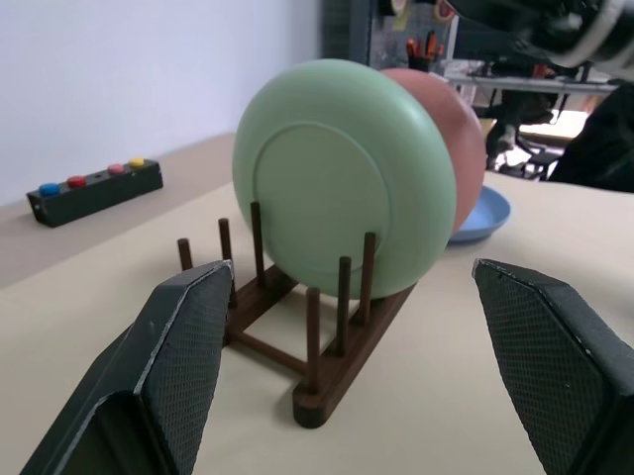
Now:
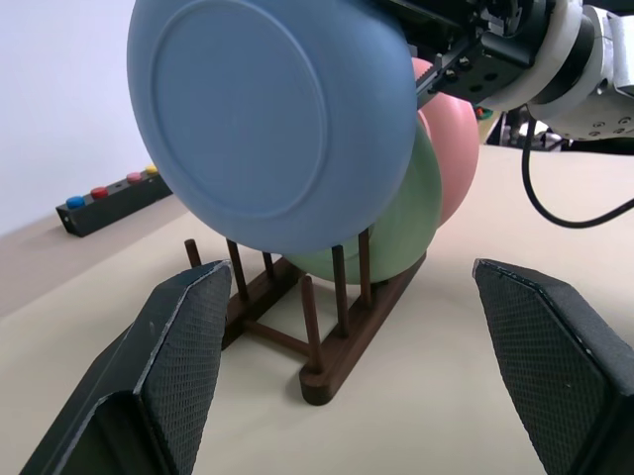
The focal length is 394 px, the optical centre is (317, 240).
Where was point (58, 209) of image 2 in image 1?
[30, 195]
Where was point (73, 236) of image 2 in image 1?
[44, 225]
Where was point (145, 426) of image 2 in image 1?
on the gripper
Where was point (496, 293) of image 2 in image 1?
on the gripper
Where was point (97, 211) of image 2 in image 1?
[72, 201]
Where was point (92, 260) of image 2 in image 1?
[64, 253]
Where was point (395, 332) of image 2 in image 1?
[390, 351]
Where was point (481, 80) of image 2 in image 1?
moved
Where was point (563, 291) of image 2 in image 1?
on the gripper
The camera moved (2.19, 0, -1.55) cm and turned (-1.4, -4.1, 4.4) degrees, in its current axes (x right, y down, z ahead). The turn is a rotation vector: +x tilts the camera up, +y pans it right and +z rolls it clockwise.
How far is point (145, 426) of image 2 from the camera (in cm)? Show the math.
Same point in image 1: it moves with the camera, so can't triangulate
Depth ~ 5.9 cm
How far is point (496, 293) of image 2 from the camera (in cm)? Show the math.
Same point in image 1: it moves with the camera, so can't triangulate
Depth ~ 9.3 cm
